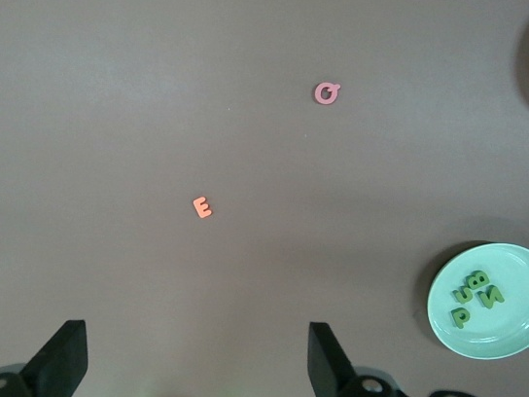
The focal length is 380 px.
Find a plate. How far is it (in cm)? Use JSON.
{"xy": [477, 299], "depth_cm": 61.8}
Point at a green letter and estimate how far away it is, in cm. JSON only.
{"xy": [461, 315], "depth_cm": 61.8}
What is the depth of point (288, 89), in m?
0.579
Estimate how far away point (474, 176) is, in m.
0.587
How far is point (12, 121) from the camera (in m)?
0.613
